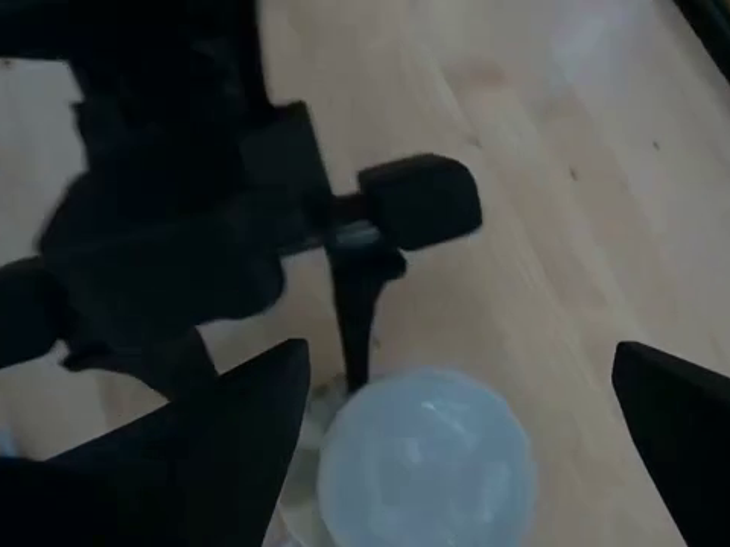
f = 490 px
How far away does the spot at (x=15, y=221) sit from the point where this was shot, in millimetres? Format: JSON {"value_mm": 298}
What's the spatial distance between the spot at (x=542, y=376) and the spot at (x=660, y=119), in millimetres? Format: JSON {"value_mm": 214}
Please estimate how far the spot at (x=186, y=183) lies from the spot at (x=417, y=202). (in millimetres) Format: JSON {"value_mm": 84}
